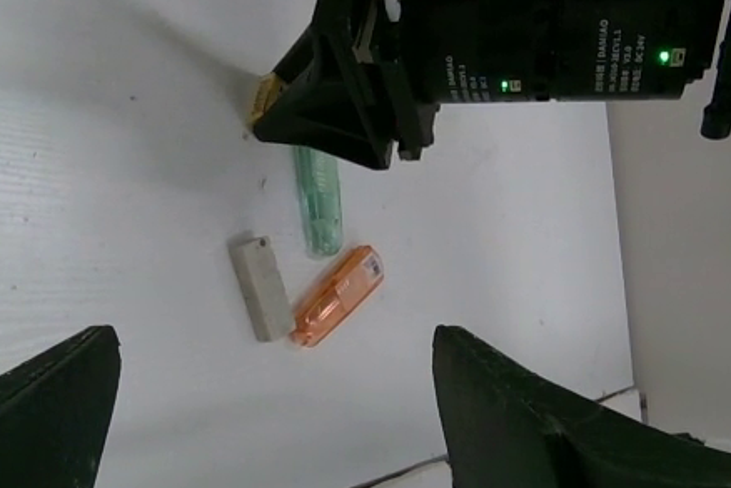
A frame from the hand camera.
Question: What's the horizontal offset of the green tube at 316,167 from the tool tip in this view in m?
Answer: 0.018 meters right

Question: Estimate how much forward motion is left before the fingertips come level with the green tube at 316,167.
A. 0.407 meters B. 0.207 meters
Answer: B

